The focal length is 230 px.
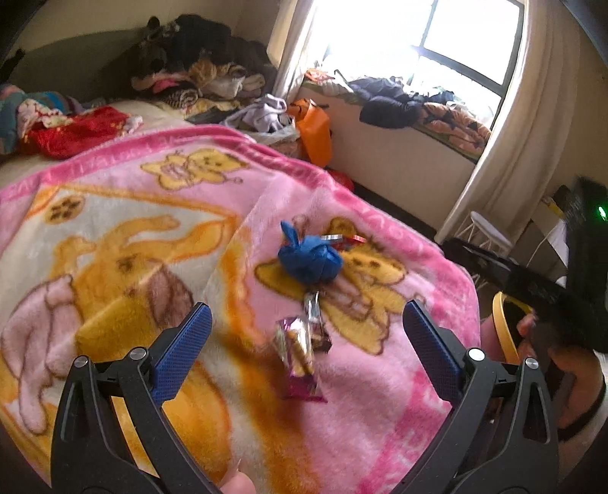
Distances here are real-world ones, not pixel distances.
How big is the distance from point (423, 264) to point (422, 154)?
1250 millimetres

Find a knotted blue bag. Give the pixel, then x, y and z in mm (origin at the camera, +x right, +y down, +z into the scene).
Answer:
(310,262), at (7, 22, 257)

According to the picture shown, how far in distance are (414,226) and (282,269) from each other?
1.521 meters

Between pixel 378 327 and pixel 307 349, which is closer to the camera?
pixel 307 349

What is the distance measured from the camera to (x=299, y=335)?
174mm

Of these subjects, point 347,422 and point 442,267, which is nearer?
point 347,422

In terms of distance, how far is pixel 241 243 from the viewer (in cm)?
25.4

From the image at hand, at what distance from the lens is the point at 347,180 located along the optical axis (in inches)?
62.36

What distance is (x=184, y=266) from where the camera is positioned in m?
0.217

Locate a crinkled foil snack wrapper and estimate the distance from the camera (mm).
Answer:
[301,361], 154 mm

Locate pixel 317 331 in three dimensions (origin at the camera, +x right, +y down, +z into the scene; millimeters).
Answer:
(12, 78, 194)

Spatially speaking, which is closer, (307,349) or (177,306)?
(307,349)

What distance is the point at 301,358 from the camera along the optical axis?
15.6 centimetres

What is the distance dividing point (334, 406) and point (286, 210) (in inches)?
10.77

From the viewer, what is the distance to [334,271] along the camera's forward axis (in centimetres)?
26.7

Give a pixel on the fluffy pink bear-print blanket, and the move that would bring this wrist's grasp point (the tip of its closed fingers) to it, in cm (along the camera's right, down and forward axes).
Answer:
(380, 399), offset (6.9, 10.7, 3.7)

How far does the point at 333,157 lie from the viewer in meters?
1.678

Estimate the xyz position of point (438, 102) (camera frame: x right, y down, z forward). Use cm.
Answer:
(88.7, -92.3, 115.7)

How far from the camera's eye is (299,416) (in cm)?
14.3

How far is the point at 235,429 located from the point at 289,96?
1.929 m
